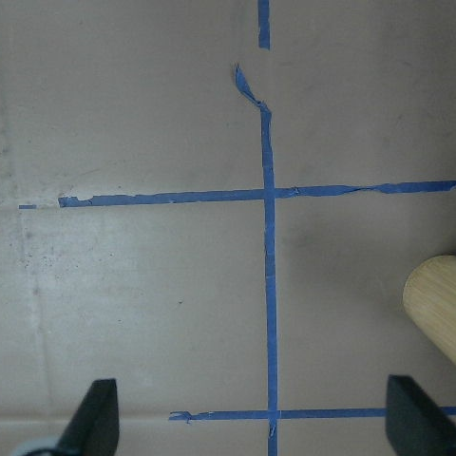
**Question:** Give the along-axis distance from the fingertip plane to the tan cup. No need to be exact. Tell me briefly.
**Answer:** Close to 20 centimetres.

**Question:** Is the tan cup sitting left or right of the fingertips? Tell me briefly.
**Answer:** My answer: right.

